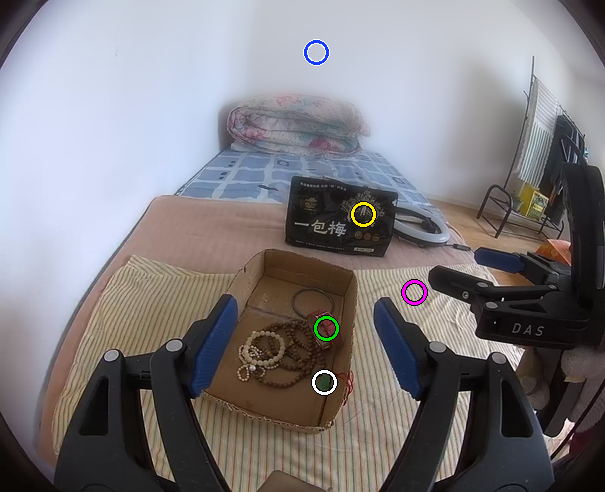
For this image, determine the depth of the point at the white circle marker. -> 26.2 cm.
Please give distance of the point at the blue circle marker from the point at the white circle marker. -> 172.4 cm.
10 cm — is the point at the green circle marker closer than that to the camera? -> No.
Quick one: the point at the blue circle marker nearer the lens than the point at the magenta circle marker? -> No.
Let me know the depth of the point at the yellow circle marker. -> 49.0 cm.
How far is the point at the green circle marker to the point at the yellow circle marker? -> 28.3 cm.
